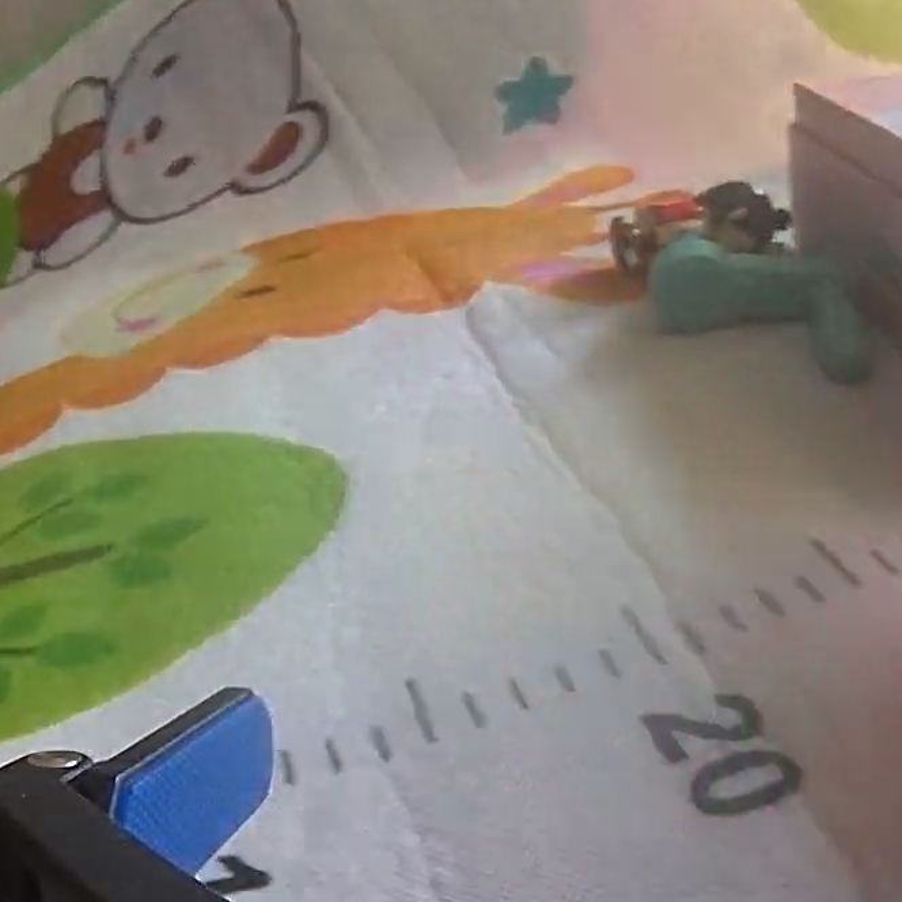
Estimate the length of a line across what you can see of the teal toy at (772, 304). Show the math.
Actual size ≈ 7.5 cm
Edge pixels: (651, 269), (873, 333)
Apparent size = √((873 − 651)² + (333 − 269)²) = 231 px
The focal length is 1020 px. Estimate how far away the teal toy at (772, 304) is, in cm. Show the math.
Depth = focal length × actual size / apparent size = 1020 × 7.5 / 231 = 33.1 cm
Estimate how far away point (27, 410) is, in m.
0.344
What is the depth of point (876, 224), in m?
0.312
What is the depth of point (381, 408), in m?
0.319
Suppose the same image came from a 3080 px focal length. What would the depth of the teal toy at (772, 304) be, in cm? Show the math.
Depth = focal length × actual size / apparent size = 3080 × 7.5 / 231 = 100.0 cm
